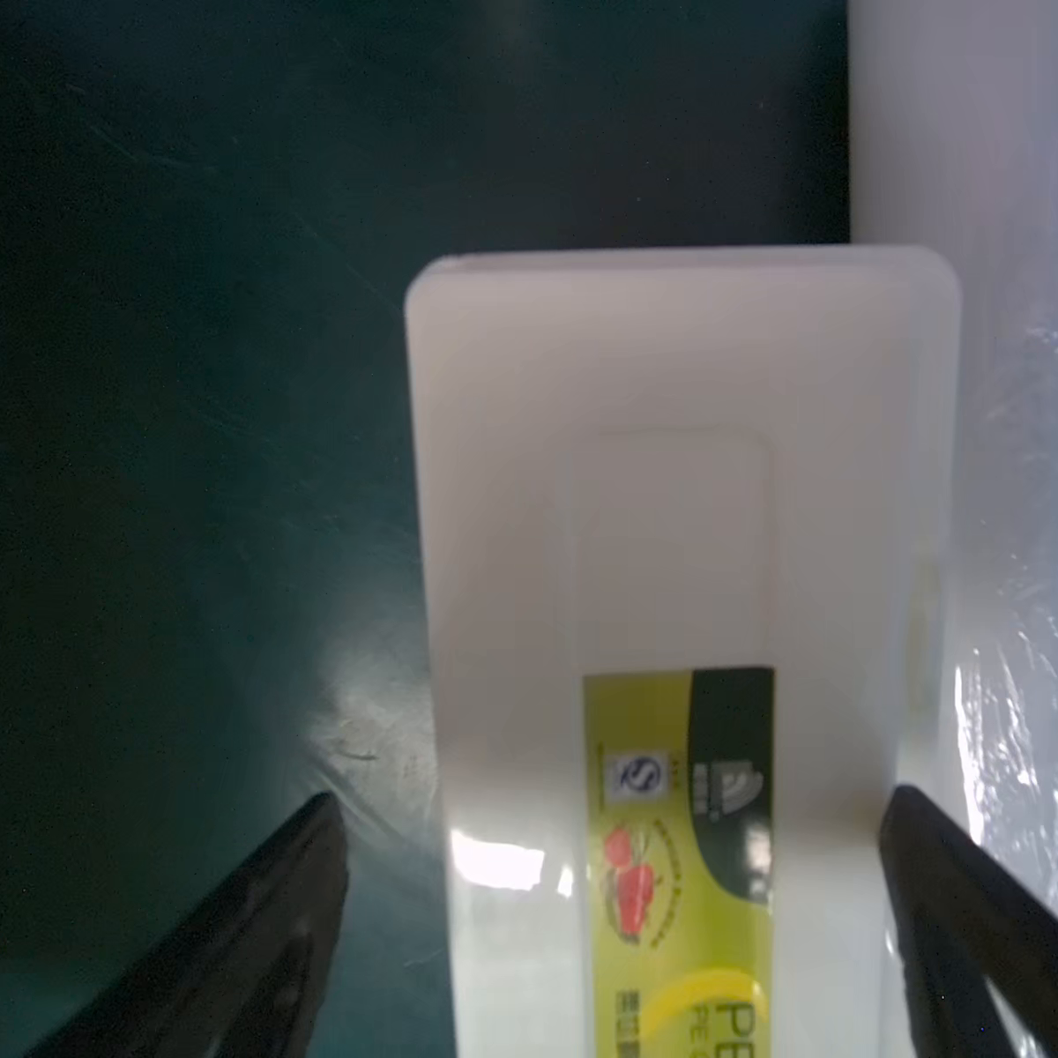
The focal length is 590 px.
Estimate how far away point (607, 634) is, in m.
0.092
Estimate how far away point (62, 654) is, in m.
0.181
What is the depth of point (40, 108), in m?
0.160
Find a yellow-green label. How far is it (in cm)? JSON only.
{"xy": [679, 729], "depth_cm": 9.4}
